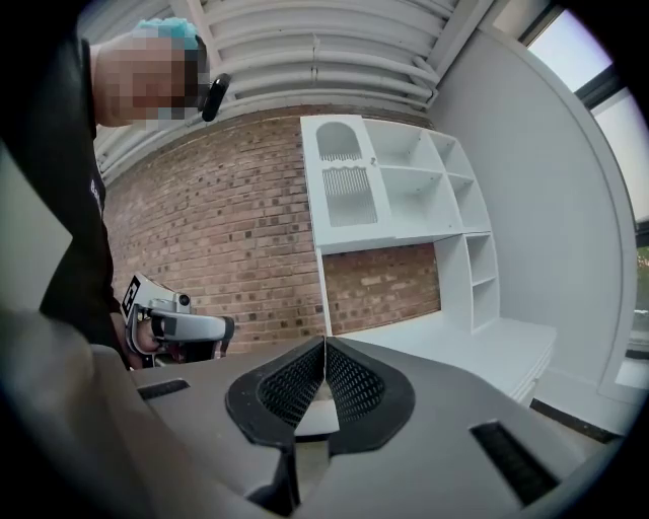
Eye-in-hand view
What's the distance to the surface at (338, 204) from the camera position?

0.552m

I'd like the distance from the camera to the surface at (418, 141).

0.703m

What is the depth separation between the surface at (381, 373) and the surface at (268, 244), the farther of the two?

0.764m

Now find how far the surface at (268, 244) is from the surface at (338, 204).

0.473m

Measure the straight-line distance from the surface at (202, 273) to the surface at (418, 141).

1.534m

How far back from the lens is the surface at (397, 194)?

0.819m

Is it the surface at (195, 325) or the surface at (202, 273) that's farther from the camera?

the surface at (202, 273)

